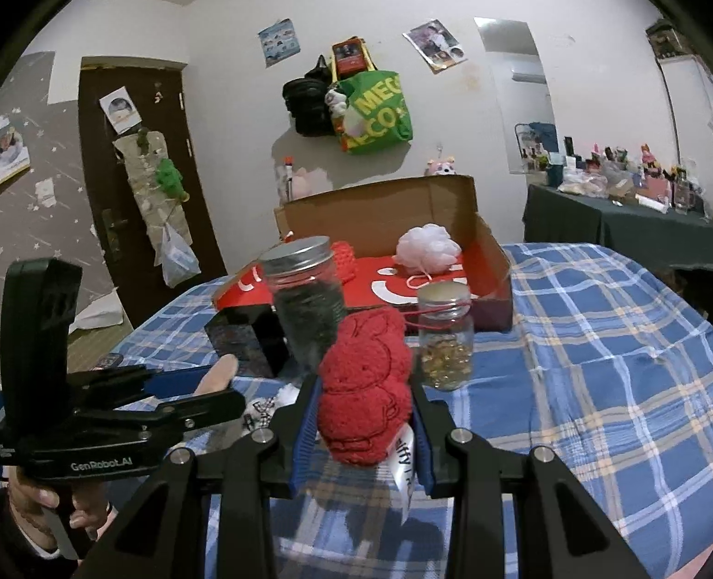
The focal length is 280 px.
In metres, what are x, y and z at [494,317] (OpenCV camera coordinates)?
(0.132, 0.025, 0.248)

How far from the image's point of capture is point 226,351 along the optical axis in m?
0.27

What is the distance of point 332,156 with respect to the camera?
4.251 feet

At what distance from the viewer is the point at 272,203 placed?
147.5 centimetres

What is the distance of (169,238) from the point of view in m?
1.17

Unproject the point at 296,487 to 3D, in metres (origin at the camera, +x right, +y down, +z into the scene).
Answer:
(-0.017, 0.053, 0.062)

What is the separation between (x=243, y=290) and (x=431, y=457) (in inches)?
15.25

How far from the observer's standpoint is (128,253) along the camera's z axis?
101.9 cm

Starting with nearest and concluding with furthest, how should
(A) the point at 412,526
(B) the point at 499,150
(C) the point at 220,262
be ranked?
(A) the point at 412,526, (B) the point at 499,150, (C) the point at 220,262

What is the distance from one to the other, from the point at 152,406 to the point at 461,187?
0.55 metres

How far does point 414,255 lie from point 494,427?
0.897 ft

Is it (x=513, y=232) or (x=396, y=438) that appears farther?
(x=513, y=232)

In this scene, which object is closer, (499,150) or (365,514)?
(365,514)

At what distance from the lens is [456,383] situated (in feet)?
0.67

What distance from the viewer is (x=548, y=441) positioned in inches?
5.30

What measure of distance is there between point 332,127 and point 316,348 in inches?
47.07

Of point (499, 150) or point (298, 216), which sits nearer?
point (298, 216)

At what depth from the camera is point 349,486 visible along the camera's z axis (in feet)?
0.48

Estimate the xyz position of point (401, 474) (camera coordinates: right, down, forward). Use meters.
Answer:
(0.015, 0.063, 0.081)

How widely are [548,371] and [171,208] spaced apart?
1644 millimetres

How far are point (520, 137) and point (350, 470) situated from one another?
144.4 cm

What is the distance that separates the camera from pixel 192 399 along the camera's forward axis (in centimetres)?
12.4

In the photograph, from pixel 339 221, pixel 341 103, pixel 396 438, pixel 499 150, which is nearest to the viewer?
pixel 396 438
